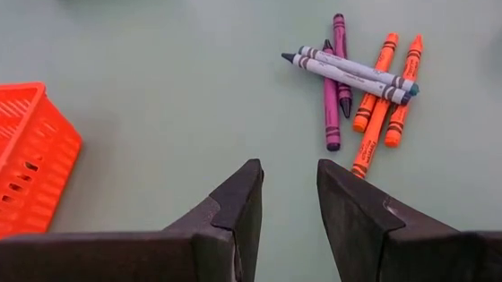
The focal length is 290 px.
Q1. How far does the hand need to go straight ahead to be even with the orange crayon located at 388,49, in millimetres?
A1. Approx. 112 millimetres.

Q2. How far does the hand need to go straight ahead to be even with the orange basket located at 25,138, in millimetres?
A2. Approx. 58 millimetres.

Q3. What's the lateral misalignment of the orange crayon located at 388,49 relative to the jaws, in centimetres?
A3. Right: 7.8 centimetres.

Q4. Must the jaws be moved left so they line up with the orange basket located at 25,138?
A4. Yes.

